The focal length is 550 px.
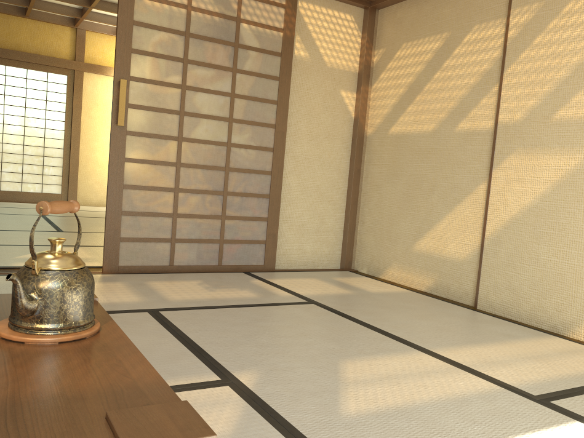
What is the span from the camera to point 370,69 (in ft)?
15.2

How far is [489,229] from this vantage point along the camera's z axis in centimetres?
353

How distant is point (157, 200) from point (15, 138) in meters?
6.07

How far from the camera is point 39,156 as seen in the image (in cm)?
887

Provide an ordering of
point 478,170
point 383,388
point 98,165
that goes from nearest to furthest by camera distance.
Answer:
point 383,388 < point 478,170 < point 98,165

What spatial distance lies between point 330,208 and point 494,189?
152 centimetres

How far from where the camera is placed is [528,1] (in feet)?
11.0

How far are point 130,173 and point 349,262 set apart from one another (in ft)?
6.64

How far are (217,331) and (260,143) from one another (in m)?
1.99

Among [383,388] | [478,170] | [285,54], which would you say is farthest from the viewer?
[285,54]

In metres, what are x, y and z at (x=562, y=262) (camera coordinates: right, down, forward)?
(1.53, 0.25, 3.08)

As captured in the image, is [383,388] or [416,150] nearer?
[383,388]

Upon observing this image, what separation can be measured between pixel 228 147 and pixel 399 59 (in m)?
1.56

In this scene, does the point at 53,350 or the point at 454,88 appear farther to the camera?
the point at 454,88

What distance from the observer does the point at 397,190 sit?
434 centimetres

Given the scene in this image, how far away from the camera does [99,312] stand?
1422mm

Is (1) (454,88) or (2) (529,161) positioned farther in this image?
(1) (454,88)

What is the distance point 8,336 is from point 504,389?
5.71ft

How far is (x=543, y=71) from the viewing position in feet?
10.6

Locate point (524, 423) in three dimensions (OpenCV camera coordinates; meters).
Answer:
(0.76, 0.67, 1.78)

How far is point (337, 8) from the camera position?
450 centimetres

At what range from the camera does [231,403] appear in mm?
1736

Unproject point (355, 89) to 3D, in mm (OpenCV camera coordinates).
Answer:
(542, -1107, 4676)
